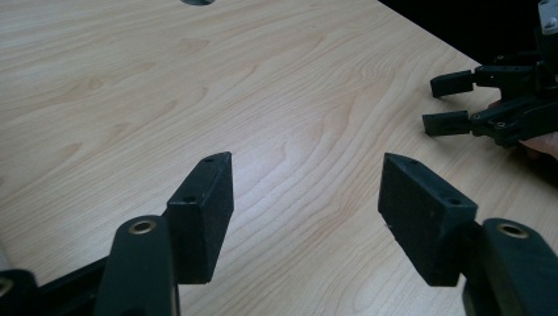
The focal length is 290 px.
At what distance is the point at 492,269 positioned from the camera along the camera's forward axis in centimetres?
5.7

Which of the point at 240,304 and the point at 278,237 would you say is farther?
the point at 278,237

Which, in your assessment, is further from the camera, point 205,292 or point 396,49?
point 396,49

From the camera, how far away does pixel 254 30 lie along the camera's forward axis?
345 mm

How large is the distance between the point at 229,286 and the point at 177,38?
26.1 centimetres

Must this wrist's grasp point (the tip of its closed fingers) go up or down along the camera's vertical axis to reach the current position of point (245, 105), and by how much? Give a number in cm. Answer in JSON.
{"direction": "up", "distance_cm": 5.7}

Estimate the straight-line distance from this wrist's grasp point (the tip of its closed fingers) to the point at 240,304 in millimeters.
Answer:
111

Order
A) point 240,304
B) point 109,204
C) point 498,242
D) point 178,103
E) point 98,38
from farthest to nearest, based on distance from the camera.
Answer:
point 98,38
point 178,103
point 109,204
point 240,304
point 498,242

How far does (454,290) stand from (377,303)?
2.51 inches

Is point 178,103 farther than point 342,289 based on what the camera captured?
Yes

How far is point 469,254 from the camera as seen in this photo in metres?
0.069

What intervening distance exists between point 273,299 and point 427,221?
5.36 inches

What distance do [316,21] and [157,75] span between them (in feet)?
0.734

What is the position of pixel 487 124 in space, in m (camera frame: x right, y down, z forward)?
(0.181, -0.029, 0.246)

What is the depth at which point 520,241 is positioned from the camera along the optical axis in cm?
6.0

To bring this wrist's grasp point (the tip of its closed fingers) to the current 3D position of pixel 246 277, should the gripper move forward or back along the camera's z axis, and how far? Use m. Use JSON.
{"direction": "forward", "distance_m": 0.074}

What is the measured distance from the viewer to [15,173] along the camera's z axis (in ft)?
0.655

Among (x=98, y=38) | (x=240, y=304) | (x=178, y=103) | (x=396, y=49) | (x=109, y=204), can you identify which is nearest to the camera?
(x=240, y=304)

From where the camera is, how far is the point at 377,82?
330mm

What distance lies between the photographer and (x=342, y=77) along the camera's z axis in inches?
12.75

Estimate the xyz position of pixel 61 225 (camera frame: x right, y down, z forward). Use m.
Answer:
(-0.143, 0.044, 0.185)

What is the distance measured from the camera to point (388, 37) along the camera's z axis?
39.3 centimetres

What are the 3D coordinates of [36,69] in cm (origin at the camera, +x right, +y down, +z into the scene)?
(-21.8, -8.0, 25.4)

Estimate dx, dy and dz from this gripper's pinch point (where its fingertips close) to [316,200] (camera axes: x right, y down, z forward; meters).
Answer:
(0.020, 0.026, 0.114)

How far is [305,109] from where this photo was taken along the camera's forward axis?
28.4cm

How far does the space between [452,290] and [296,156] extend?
0.505 feet

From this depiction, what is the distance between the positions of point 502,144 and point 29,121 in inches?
15.23
